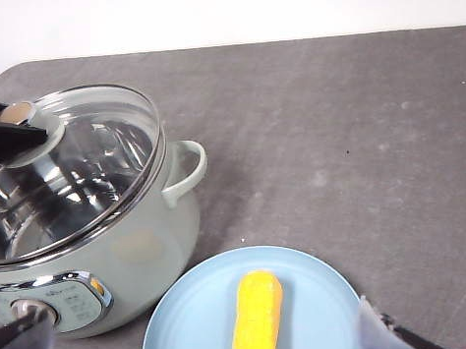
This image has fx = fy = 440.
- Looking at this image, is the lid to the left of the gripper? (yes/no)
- Yes
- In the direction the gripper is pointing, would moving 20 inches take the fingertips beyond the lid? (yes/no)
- Yes
